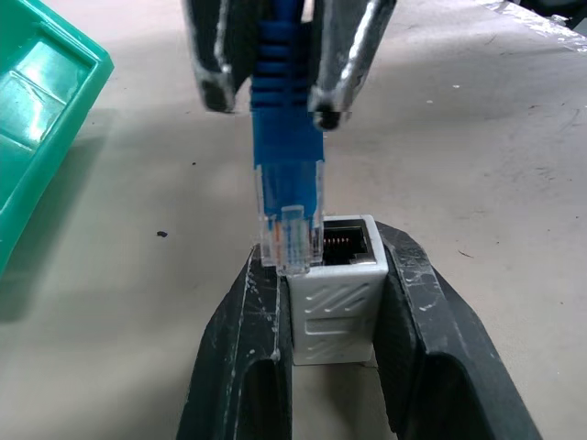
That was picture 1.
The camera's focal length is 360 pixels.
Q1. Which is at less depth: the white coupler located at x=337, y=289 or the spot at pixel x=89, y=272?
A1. The white coupler located at x=337, y=289.

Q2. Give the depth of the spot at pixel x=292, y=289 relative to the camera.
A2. About 7.2 centimetres.

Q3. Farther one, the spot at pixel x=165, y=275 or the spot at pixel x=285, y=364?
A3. The spot at pixel x=165, y=275.

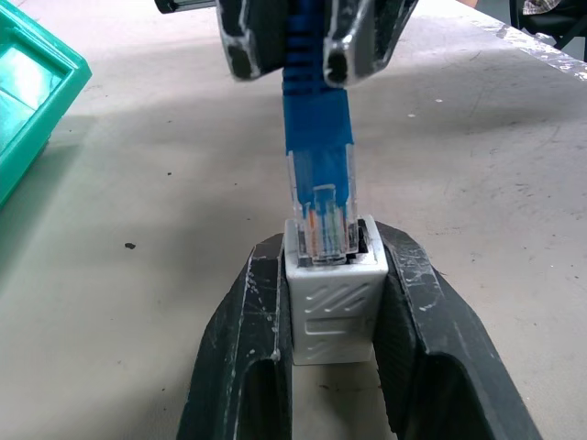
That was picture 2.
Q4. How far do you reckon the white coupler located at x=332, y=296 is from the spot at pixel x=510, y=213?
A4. About 8.4 centimetres.

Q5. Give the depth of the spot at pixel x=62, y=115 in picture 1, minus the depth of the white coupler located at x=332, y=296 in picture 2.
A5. 6.6 centimetres.

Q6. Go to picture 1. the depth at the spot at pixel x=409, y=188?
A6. About 13.1 centimetres.

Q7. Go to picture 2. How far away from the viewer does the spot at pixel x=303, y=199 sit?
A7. About 6.6 centimetres.

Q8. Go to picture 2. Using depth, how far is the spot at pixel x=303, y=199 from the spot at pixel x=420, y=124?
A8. About 12.3 centimetres.

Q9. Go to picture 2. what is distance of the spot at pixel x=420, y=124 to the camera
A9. About 16.7 centimetres.

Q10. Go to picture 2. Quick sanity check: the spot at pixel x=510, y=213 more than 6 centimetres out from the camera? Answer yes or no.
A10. Yes.

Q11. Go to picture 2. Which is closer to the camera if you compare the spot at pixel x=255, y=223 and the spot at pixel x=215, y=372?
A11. The spot at pixel x=215, y=372.

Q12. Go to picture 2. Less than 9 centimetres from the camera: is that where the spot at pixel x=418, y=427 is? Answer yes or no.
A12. Yes.

